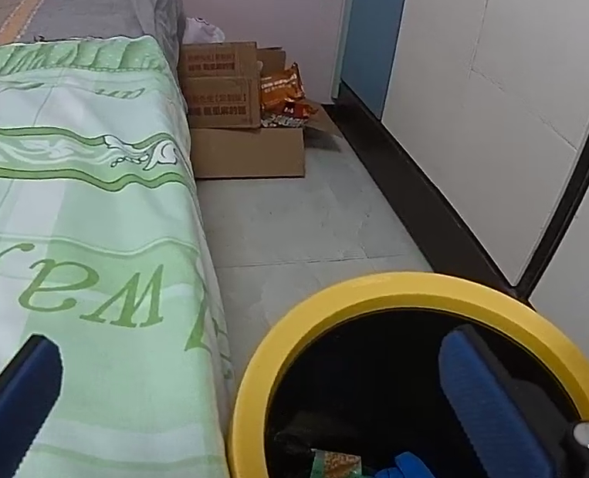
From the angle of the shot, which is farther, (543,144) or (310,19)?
(310,19)

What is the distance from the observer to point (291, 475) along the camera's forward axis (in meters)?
0.431

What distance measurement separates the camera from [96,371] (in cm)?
25.5

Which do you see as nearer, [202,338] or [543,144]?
[202,338]

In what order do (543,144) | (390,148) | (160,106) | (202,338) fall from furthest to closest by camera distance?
(390,148), (543,144), (160,106), (202,338)

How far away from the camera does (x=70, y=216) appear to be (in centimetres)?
35.2

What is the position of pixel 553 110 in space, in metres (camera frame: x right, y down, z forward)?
(0.478, -0.223, 0.752)

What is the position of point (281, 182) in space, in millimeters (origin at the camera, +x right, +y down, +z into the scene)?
(-40, -173, 1447)

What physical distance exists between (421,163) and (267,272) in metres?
0.498

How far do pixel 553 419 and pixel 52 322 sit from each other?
28.3 cm

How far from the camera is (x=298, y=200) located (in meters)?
1.387

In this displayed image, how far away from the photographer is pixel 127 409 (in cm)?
24.1

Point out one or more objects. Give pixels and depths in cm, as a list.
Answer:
- cardboard box (245, 118): 137.4 cm

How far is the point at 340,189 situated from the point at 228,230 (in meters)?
0.413

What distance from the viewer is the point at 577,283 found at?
73.3cm

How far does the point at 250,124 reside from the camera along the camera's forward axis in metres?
1.387

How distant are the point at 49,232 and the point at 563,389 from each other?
418 millimetres

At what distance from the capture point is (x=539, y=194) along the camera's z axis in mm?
818
